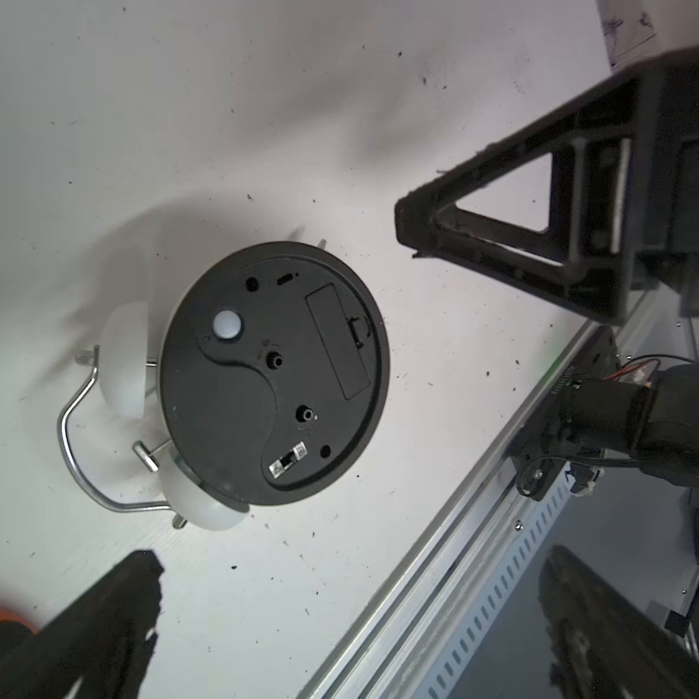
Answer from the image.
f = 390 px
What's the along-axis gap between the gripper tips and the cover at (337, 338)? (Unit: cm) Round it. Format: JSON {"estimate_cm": 11}
